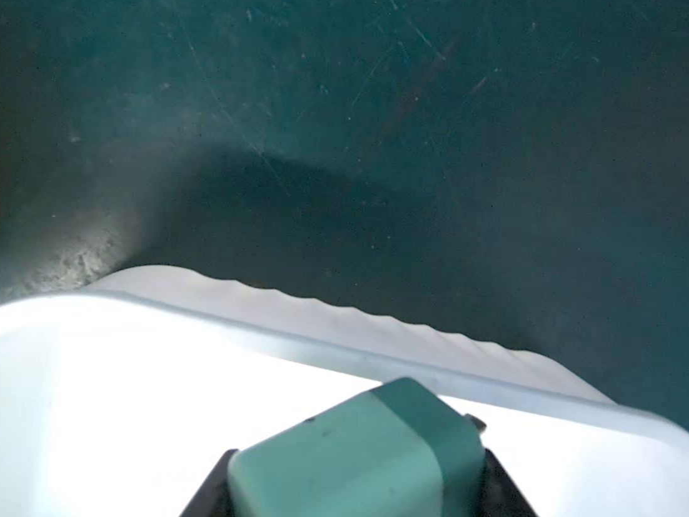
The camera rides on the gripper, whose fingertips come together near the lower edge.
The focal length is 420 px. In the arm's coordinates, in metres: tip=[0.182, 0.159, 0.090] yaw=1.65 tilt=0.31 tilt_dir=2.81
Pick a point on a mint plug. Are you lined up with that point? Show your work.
Mint plug: at (345, 510)
Where the gripper would land: (343, 484)
Gap right in the picture ≈ -0.003 m
Gap up in the picture ≈ 0.014 m (measured parallel to the ground, though from here the point appears below the landing spot)
Picture right, in the arm's axes = (cos(yaw), sin(yaw)) = (cos(1.65), sin(1.65)) = (-0.079, 0.997)
Picture up, in the arm's axes = (-sin(yaw), cos(yaw)) = (-0.997, -0.079)
Move = gap right * picture right + gap up * picture up = -0.003 * (-0.079, 0.997) + 0.014 * (-0.997, -0.079) = (-0.014, -0.004) m
New position = tip + move = (0.182, 0.159) + (-0.014, -0.004) = (0.168, 0.155) m
Length of the move = sqrt((-0.014)^2 + (-0.004)^2) = 0.015 m
Lined up (within 0.02 m)? 0.015 < 0.02, so yes
